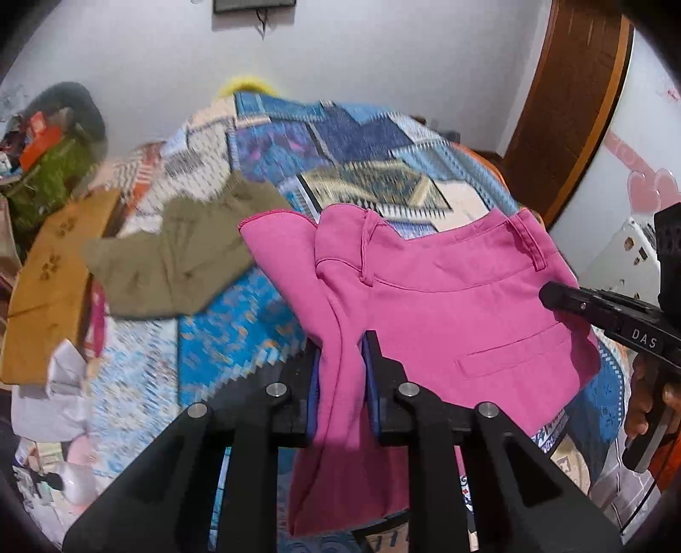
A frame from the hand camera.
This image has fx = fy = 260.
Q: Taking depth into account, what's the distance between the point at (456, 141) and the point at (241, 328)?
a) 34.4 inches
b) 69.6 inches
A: b
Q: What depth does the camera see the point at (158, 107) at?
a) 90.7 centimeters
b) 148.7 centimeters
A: a
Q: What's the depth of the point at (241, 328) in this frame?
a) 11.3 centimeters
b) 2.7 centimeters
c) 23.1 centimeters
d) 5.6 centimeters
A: c
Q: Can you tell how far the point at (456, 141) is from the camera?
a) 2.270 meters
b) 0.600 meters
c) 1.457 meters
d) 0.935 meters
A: c
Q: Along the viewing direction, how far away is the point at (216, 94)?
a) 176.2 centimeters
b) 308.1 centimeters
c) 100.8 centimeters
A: c
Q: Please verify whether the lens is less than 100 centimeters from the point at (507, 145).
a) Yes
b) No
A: b
